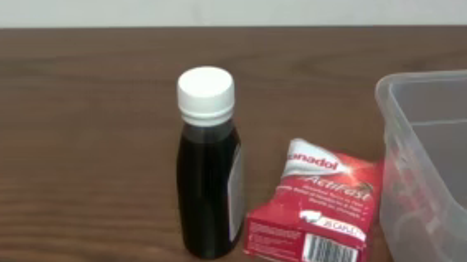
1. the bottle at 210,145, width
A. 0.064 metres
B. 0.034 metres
B
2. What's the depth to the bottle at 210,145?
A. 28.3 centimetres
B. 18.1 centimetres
A
